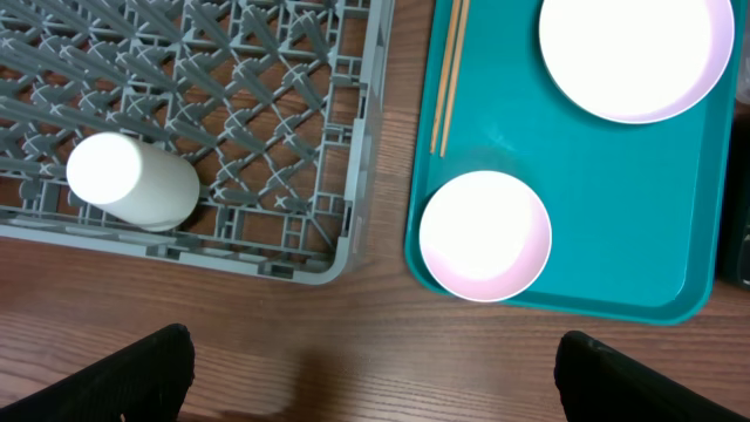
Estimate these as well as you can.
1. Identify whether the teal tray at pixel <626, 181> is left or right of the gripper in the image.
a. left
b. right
b.
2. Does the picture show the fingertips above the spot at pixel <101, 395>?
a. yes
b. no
a.
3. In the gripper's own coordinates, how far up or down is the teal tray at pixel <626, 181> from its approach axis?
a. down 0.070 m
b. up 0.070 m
a.
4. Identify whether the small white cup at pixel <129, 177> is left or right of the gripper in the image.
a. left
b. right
a.
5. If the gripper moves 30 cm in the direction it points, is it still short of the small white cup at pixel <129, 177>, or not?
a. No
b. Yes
a.
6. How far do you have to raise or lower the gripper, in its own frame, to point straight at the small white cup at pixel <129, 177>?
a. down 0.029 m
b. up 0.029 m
a.
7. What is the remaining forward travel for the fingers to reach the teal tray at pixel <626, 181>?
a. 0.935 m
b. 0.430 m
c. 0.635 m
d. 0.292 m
d.
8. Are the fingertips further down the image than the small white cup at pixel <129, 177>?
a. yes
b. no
a.
